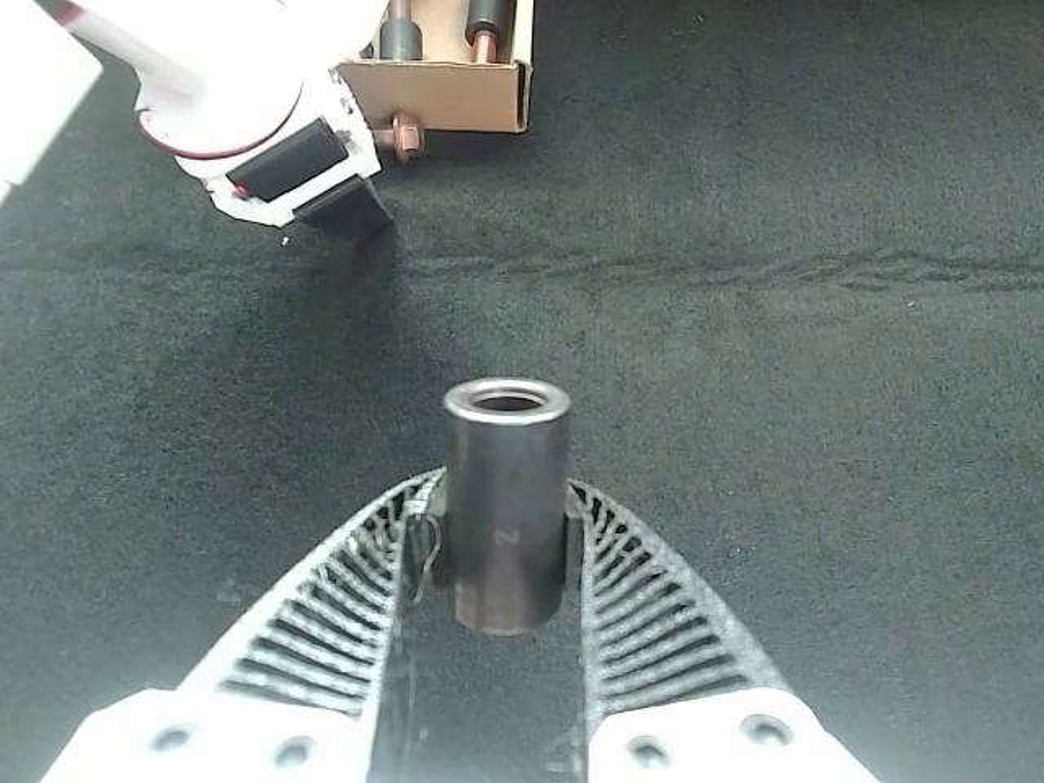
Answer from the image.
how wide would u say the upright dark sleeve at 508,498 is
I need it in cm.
About 1.9 centimeters.
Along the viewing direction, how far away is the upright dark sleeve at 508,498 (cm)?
Its depth is about 11.3 centimeters.
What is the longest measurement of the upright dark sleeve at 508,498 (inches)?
Estimated 1.6 inches.
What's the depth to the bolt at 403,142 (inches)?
Approximately 11.6 inches.
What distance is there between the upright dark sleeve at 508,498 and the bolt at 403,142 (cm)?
Close to 21.9 centimeters.
